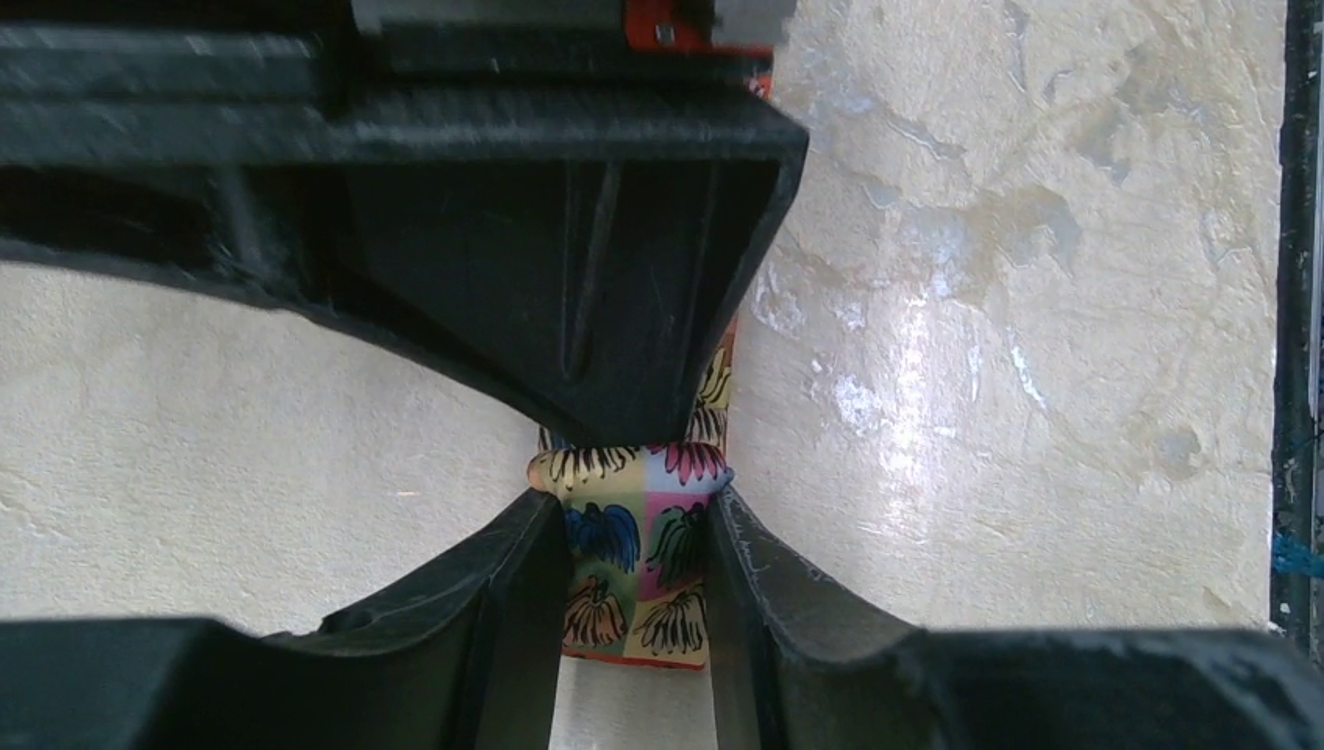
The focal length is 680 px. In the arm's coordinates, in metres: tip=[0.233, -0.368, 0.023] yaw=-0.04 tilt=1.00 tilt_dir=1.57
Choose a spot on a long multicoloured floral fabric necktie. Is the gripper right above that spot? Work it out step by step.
Long multicoloured floral fabric necktie: pixel (631, 491)
Where the gripper would land: (637, 488)
Offset right in the image ≈ 0.001 m
Offset up in the image ≈ 0.000 m
Image right, in the arm's axes = (cos(yaw), sin(yaw)) = (cos(-0.04), sin(-0.04)) = (0.999, -0.040)
Image up, in the arm's axes = (-sin(yaw), cos(yaw)) = (0.040, 0.999)
Move = offset right × image right + offset up × image up = 0.001 × (0.999, -0.040) + 0.000 × (0.040, 0.999) = (0.001, 0.000) m
Goal = tip + move = (0.233, -0.368) + (0.001, 0.000) = (0.234, -0.368) m
Distance to move = √(0.001² + 0.000²) = 0.001 m
Lined up (within 0.02 m)? 0.001 < 0.02, so yes
